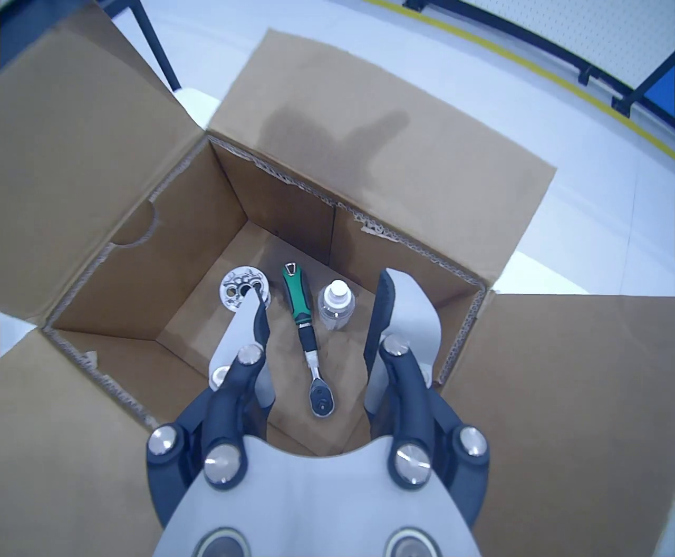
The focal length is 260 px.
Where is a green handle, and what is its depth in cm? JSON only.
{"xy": [307, 338], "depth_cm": 32.9}
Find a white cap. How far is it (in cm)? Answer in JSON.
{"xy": [335, 306], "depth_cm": 24.4}
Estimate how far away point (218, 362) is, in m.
0.090
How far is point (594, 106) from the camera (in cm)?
141.3
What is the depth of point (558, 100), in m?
1.416
